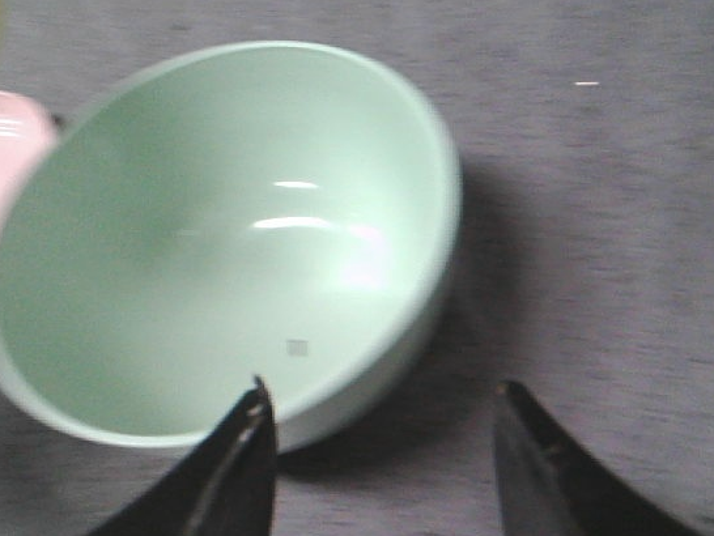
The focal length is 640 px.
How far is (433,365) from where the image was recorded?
296mm

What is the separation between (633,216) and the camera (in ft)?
1.043

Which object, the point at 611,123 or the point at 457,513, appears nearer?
the point at 457,513

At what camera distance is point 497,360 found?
29.1cm

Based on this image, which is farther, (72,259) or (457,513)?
(72,259)

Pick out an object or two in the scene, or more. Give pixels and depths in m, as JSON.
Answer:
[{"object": "bowl", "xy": [216, 243], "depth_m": 0.344}]

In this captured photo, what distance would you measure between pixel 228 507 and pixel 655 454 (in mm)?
222

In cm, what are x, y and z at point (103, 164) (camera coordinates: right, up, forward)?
(-12.3, 5.1, 31.7)

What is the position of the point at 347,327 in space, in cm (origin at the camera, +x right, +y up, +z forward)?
(-0.5, -2.9, 31.0)

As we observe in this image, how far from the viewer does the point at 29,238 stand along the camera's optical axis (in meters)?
0.289

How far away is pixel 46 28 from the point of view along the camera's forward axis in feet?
1.823

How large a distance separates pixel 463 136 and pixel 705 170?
0.129 m

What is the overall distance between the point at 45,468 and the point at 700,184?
0.349m

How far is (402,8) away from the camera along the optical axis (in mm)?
463

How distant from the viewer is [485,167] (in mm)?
358

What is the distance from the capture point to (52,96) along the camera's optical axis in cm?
49.4

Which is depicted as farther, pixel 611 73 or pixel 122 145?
pixel 611 73

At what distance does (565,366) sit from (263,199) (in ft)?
0.572
